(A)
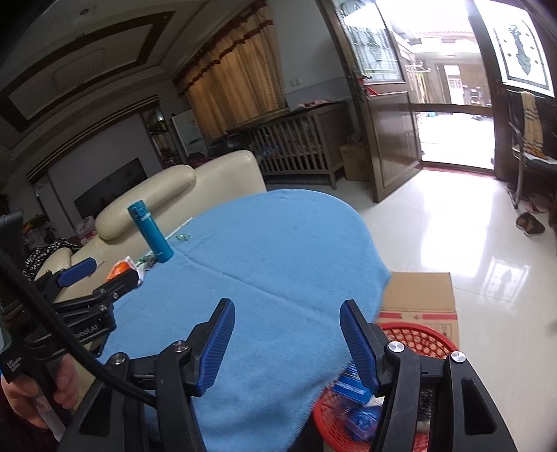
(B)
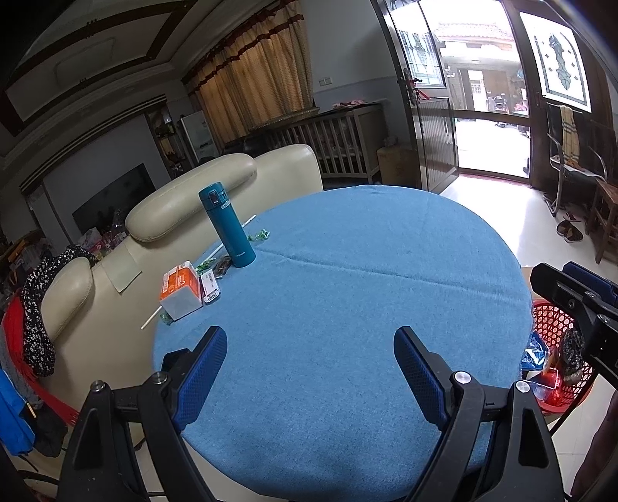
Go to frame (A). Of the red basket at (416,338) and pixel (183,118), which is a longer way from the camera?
Farther: pixel (183,118)
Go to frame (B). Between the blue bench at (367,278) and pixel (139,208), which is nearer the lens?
The blue bench at (367,278).
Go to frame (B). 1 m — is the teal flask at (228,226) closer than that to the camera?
yes
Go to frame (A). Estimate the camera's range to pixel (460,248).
I'd say 0.97 m.
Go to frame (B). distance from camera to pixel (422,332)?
It's roughly 0.30 m from the lens.
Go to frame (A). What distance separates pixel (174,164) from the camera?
Pixel (174,164) sits about 3.98 m away.
